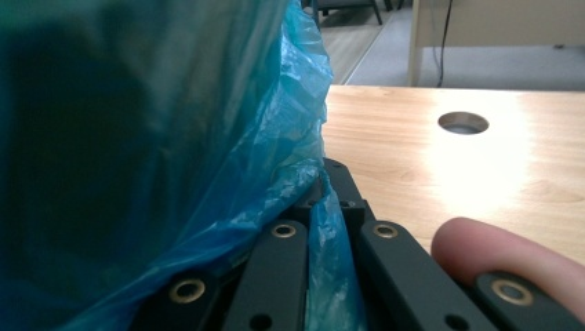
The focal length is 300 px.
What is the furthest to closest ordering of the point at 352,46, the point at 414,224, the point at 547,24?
the point at 352,46 → the point at 547,24 → the point at 414,224

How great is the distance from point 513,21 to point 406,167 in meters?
1.356

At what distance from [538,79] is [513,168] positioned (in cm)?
191.1

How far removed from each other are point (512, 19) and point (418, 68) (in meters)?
0.472

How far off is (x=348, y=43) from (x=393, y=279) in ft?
9.402

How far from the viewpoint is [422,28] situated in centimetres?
137.1

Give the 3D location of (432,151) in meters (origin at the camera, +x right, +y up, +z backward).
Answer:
(0.142, 0.015, -0.300)

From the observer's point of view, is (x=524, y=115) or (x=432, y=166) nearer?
(x=432, y=166)

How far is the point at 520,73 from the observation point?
174.7 centimetres

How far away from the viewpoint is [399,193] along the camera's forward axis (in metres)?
0.261

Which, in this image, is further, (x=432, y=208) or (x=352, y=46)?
(x=352, y=46)

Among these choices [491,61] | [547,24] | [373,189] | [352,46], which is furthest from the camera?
[352,46]

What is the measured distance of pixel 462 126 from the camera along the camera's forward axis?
0.326 metres

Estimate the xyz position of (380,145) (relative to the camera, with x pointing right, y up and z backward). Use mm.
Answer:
(96, 22, -321)

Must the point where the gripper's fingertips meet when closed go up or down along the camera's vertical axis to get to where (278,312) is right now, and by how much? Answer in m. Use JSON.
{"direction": "down", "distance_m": 0.017}

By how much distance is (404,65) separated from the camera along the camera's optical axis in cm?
209.8

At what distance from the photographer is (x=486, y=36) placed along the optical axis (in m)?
1.277

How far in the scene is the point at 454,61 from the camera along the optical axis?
2.025m

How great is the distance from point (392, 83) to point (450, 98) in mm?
1646

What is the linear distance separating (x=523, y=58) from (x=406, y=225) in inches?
90.40

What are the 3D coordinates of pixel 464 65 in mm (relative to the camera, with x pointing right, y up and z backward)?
(1139, 662, -1952)

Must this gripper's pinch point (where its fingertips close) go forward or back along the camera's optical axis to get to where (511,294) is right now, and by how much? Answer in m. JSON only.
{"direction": "back", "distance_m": 0.055}

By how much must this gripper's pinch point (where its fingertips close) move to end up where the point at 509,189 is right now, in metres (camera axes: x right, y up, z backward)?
(0.171, -0.011, -0.132)

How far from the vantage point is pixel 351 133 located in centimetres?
34.8

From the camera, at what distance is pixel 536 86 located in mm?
1614

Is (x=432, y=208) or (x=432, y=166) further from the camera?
(x=432, y=166)

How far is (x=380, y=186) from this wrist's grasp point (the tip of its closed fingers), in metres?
0.176
